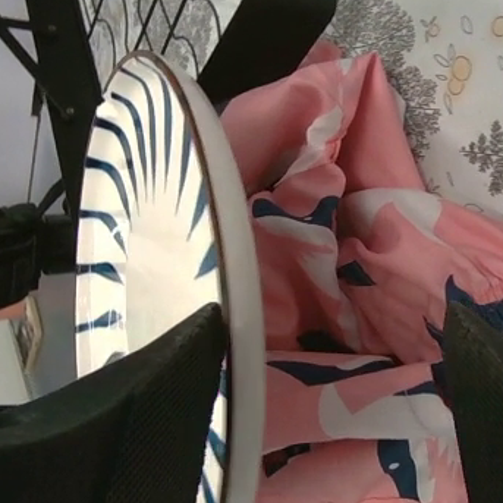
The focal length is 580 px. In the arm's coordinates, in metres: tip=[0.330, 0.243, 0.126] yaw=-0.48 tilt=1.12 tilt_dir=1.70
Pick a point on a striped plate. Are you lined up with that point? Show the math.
Striped plate: at (163, 236)
Where the gripper would land if lowered straight down: (332, 313)
Error right in the image ≈ -0.093 m
Error up in the image ≈ 0.017 m
Image right, in the arm's axes = (cos(yaw), sin(yaw)) = (cos(-0.48), sin(-0.48)) = (0.887, -0.462)
Image up, in the arm's axes = (-sin(yaw), cos(yaw)) = (0.462, 0.887)
Move = error right * image right + error up * image up = -0.093 * (0.887, -0.462) + 0.017 * (0.462, 0.887) = (-0.075, 0.058) m
New position = tip + move = (0.330, 0.243) + (-0.075, 0.058) = (0.255, 0.301) m
Distance to move = sqrt((-0.075)^2 + 0.058^2) = 0.095 m
Lined up (within 0.02 m)? 0.095 >= 0.02, so no
